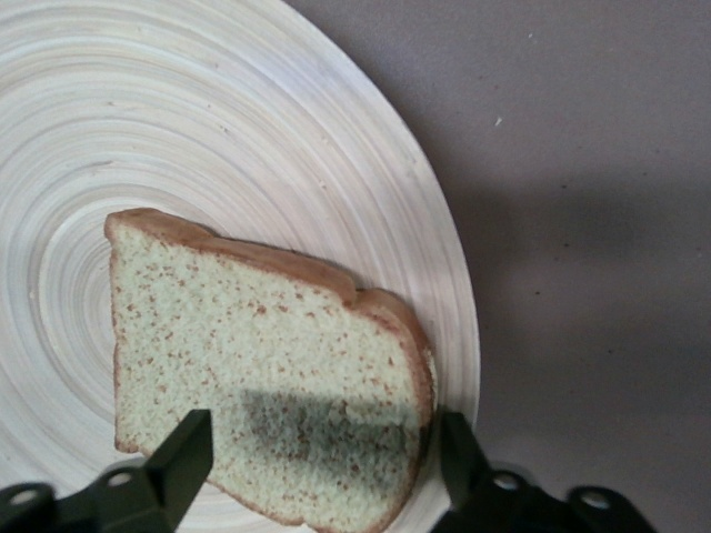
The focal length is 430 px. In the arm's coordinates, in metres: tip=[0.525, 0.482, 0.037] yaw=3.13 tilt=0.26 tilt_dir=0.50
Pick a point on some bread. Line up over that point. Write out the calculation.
Bread: pixel (309, 366)
Where the gripper would land: (329, 424)
Offset right in the picture ≈ -0.004 m
Offset up in the picture ≈ 0.027 m
Picture right, in the arm's axes = (cos(yaw), sin(yaw)) = (cos(3.13), sin(3.13)) = (-1.000, 0.012)
Picture up, in the arm's axes = (-sin(yaw), cos(yaw)) = (-0.012, -1.000)
Move = offset right · picture right + offset up · picture up = -0.004 · (-1.000, 0.012) + 0.027 · (-0.012, -1.000) = (0.004, -0.027) m
Target = tip + move = (0.525, 0.482) + (0.004, -0.027) = (0.529, 0.455) m
Distance to move = √(0.004² + (-0.027)²) = 0.027 m
Already lined up (within 0.02 m)? 0.027 ≥ 0.02, so no
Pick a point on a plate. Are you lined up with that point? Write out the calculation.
Plate: pixel (216, 113)
Where the gripper would land: (329, 424)
Offset right in the picture ≈ -0.043 m
Offset up in the picture ≈ 0.115 m
Picture right, in the arm's axes = (cos(yaw), sin(yaw)) = (cos(3.13), sin(3.13)) = (-1.000, 0.012)
Picture up, in the arm's axes = (-sin(yaw), cos(yaw)) = (-0.012, -1.000)
Move = offset right · picture right + offset up · picture up = -0.043 · (-1.000, 0.012) + 0.115 · (-0.012, -1.000) = (0.042, -0.116) m
Target = tip + move = (0.525, 0.482) + (0.042, -0.116) = (0.567, 0.366) m
Distance to move = √(0.042² + (-0.116)²) = 0.123 m
Lined up (within 0.02 m)? 0.123 ≥ 0.02, so no
